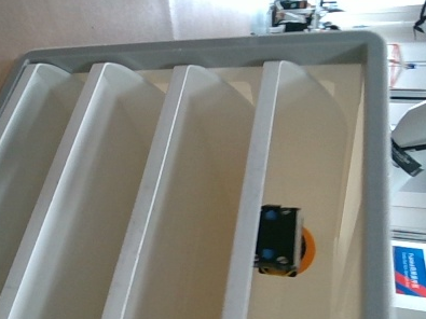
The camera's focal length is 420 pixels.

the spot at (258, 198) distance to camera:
0.242 m.
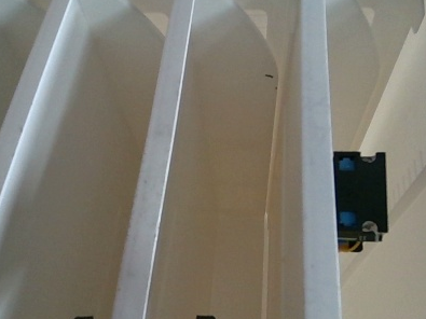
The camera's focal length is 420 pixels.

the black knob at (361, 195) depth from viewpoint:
0.168 m.
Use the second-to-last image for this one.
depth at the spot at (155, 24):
0.643 m.
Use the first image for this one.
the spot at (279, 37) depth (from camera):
0.294 m.
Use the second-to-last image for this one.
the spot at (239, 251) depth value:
0.226 m.
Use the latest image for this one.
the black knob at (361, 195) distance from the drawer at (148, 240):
0.085 m.
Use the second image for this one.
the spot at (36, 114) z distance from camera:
0.188 m.
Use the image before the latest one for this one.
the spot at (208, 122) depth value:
0.341 m.
